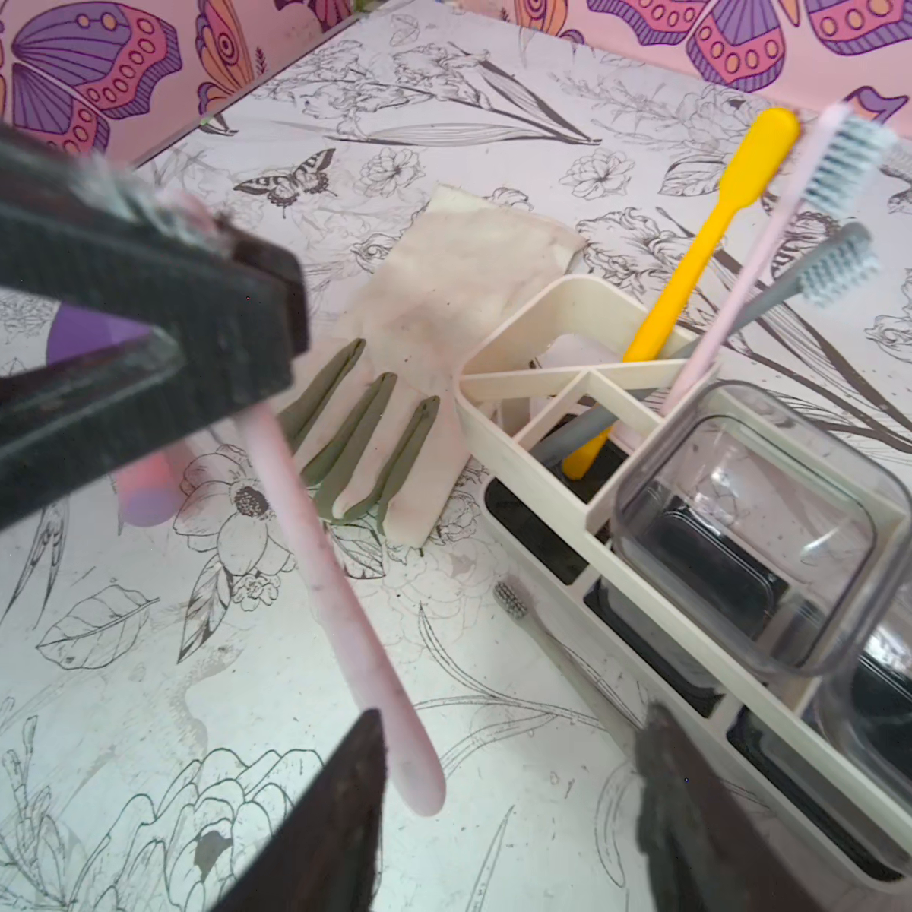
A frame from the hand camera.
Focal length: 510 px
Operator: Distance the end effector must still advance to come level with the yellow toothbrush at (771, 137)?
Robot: 100 mm
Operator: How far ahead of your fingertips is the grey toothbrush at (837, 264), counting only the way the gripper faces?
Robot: 97 mm
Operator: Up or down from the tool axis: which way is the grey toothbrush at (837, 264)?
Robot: Up
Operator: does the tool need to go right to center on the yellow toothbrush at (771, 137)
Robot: Yes
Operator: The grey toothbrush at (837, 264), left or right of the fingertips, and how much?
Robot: Right: 95 mm
